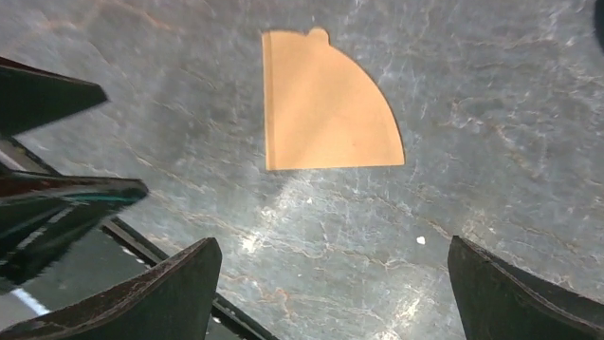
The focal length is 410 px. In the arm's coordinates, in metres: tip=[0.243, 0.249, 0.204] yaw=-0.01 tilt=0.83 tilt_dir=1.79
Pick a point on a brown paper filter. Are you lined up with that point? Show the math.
Brown paper filter: at (330, 124)
Spot straight below the gripper: (392, 202)
Error right in the picture ~ -0.051 m
Error up in the picture ~ 0.063 m
Picture right, in the arm's axes = (cos(yaw), sin(yaw)) = (cos(-0.01), sin(-0.01)) = (1.000, -0.010)
Picture up, in the arm's axes = (-sin(yaw), cos(yaw)) = (0.010, 1.000)
Move = error right * picture right + error up * picture up = -0.051 * (1.000, -0.010) + 0.063 * (0.010, 1.000) = (-0.050, 0.064) m
Target = tip + move = (0.243, 0.249) + (-0.050, 0.064) = (0.193, 0.313) m
Distance to move = sqrt((-0.050)**2 + 0.064**2) = 0.081 m
Lined up (within 0.02 m)? 0.081 >= 0.02, so no
